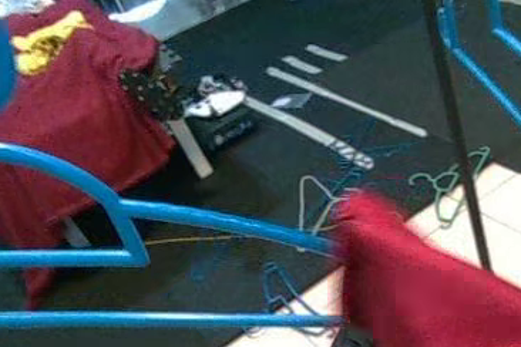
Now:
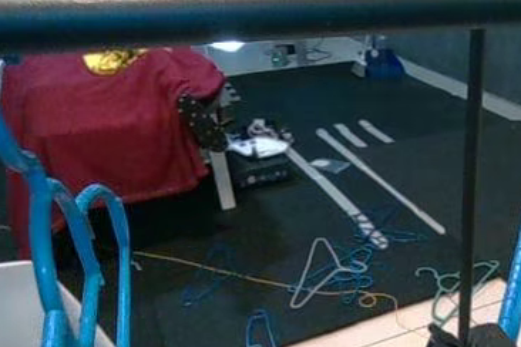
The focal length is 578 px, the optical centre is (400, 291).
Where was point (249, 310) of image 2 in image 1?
[260, 267]
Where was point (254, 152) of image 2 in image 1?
[212, 111]
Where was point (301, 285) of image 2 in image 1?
[301, 227]
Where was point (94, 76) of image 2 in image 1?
[27, 77]
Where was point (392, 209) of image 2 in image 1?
[367, 127]
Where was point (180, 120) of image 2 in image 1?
[128, 97]
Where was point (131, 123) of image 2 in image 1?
[81, 115]
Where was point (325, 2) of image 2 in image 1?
out of view
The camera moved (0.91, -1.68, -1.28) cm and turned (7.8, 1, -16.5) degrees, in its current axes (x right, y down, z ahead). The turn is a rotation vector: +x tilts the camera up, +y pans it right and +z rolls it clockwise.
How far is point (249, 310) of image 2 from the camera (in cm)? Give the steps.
In image 1: (260, 267)
Lens distortion: small
With the camera's turn undone = (260, 267) rotated by (-7.8, -1, 16.5) degrees = (251, 304)
Shift in y = 304 - 310 = -6 px, too small to triangulate
Depth by eye ~ 142.5 cm
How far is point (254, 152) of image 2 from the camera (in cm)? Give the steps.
In image 1: (212, 111)
Lens distortion: small
With the camera's turn undone = (212, 111) rotated by (-7.8, -1, 16.5) degrees = (254, 147)
Shift in y = 147 - 152 = -5 px, too small to triangulate
Depth by eye ~ 194.4 cm
